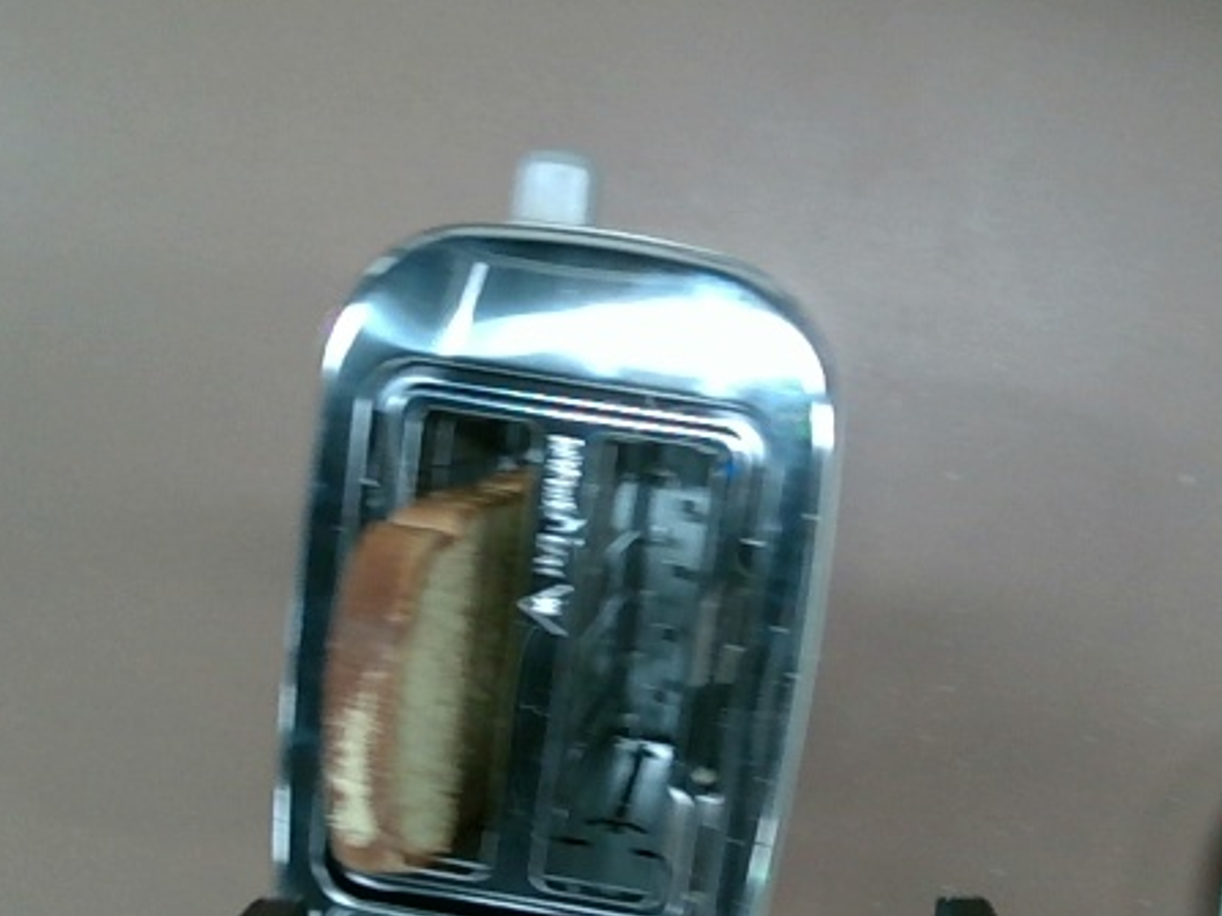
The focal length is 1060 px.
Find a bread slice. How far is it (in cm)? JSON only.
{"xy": [419, 657], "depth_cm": 28.1}
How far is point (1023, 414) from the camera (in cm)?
47.5
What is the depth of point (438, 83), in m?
0.47
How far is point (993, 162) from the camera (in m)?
0.47
